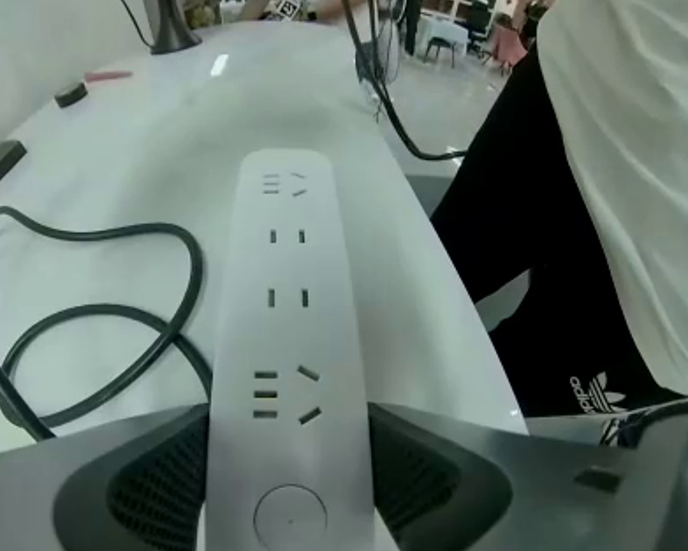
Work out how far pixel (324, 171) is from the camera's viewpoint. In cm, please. 12.4
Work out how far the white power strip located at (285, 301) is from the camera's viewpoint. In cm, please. 9.8
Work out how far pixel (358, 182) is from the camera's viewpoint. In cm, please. 18.3
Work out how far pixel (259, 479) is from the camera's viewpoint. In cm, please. 6.8
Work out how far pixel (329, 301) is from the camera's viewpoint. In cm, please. 10.1
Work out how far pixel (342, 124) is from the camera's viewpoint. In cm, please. 22.0
